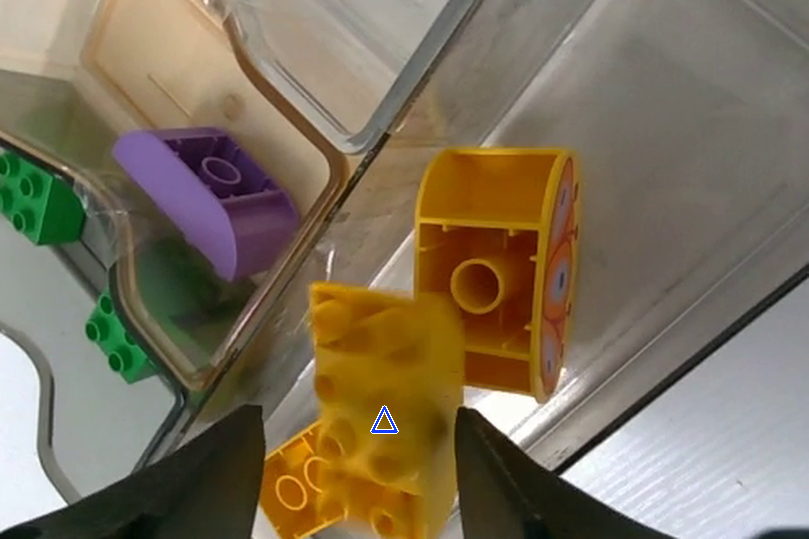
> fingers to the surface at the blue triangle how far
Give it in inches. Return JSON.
{"value_in": 0.4}
